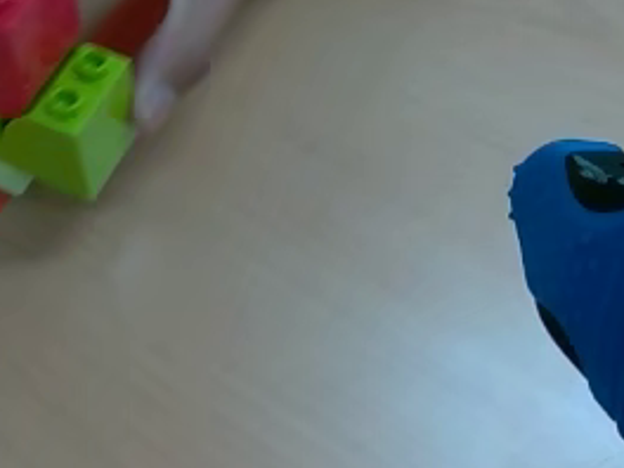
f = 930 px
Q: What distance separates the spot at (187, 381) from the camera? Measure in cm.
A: 30.7
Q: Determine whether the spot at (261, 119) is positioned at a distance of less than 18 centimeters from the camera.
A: no
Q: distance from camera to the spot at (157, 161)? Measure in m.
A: 0.341
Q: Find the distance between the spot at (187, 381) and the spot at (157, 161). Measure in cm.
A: 8.4
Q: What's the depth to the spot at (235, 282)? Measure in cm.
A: 32.3
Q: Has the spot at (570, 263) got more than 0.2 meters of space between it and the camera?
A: no
